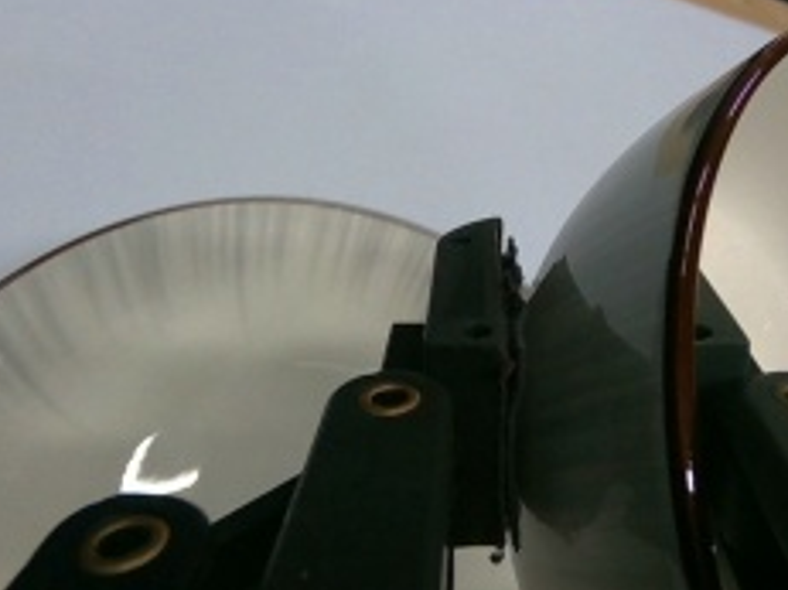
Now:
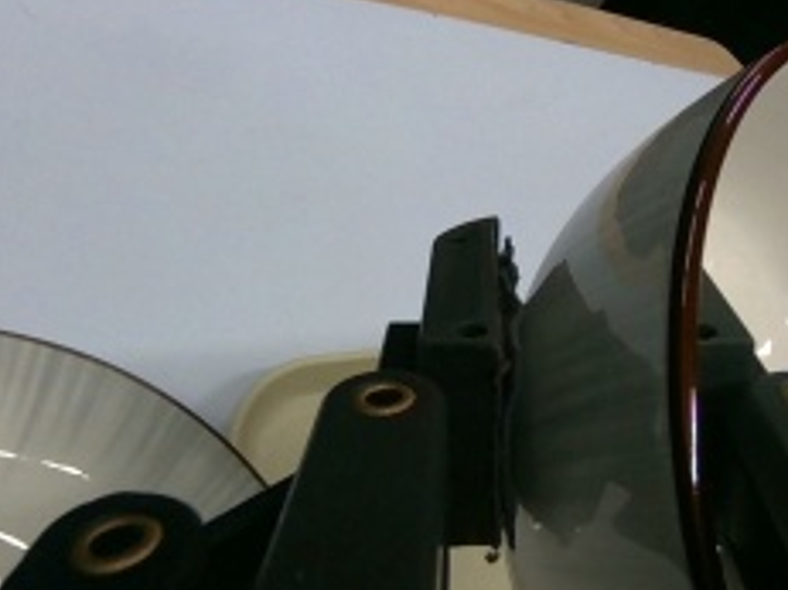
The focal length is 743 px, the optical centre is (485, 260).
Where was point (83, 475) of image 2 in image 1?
hidden
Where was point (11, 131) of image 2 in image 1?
[348, 63]
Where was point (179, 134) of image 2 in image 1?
[470, 79]
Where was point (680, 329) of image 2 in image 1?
on the gripper
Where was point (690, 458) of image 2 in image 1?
on the gripper
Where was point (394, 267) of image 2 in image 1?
hidden
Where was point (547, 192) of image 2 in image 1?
hidden
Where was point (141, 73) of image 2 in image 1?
[433, 21]
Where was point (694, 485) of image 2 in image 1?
on the gripper
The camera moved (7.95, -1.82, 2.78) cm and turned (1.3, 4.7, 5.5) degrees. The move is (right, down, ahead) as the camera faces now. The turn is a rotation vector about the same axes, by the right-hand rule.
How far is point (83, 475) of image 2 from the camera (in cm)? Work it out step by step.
Match in image 1: hidden, so can't triangulate
Depth ~ 17.8 cm
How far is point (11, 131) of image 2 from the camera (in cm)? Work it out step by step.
Match in image 1: (348, 63)
Lens distortion: small
Corrected for the turn = (348, 63) rotated by (-1.3, -4.7, -5.5) degrees = (267, 94)
Disparity in x = 267 - 11 = 256 px
Pixels from centre = 267 - 485 = -218 px
Depth = (focal length * move right - pixels from centre * move ahead) / disparity = (743 * 7.95 - (-218) * 2.78) / 256 = (5906.85 - (-606.04)) / 256 = 6512.89 / 256 = 25.4 cm
